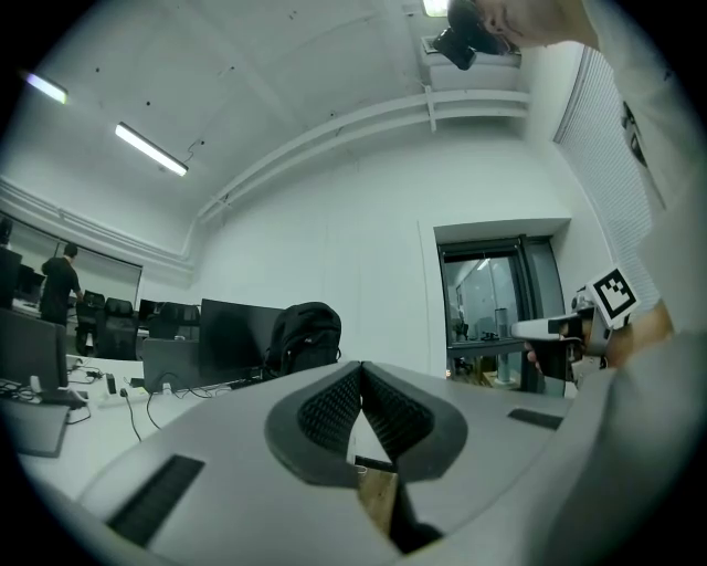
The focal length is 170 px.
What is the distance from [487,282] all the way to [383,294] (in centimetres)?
91.1

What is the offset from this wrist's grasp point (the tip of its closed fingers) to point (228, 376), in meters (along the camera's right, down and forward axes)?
(-0.652, 0.425, 0.546)

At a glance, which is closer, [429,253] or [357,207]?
[429,253]

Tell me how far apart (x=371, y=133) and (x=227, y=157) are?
221.7 centimetres

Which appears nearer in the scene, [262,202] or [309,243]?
[309,243]

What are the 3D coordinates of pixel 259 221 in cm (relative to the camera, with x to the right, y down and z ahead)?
(-130.6, -82.0, 200.5)

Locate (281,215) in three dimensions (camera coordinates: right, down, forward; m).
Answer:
(-0.892, -0.807, 1.827)

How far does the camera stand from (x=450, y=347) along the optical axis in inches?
42.98

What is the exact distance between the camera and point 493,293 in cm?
114.4

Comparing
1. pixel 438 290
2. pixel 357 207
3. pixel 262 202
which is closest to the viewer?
pixel 438 290

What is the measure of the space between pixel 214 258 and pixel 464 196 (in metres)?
3.517

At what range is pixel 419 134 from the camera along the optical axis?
1381 mm

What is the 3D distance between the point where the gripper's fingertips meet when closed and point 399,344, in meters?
1.011

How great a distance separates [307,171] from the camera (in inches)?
73.69

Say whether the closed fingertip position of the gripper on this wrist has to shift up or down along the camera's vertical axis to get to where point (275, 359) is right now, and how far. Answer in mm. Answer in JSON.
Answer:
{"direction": "down", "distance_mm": 262}

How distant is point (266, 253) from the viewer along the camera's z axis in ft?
5.740

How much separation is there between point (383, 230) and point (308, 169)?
1476 mm

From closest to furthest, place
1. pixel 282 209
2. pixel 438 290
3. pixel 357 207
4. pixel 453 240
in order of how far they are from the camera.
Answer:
1. pixel 438 290
2. pixel 453 240
3. pixel 357 207
4. pixel 282 209

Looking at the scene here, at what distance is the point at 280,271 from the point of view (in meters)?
1.588

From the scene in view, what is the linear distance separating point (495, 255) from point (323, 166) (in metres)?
2.073

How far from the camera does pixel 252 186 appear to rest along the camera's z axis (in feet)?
6.050

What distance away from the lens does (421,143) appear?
1.341 m

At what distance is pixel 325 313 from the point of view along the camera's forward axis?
68.4 centimetres

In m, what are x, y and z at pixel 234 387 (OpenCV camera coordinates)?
(-0.639, 0.559, 0.681)

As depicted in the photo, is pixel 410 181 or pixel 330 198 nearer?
pixel 410 181

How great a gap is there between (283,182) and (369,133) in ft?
4.518

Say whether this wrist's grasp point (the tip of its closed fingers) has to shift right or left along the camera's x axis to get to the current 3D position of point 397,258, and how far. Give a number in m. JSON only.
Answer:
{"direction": "right", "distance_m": 0.289}
